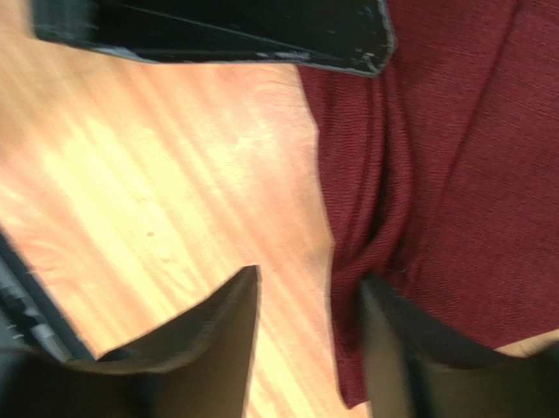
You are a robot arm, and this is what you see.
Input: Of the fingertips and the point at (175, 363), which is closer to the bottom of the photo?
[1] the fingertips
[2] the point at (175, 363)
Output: 2
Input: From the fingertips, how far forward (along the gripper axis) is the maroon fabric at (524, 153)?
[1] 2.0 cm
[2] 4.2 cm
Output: 2
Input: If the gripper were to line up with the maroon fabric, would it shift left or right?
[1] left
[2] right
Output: 2
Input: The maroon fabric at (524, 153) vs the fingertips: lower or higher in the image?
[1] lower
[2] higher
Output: 2
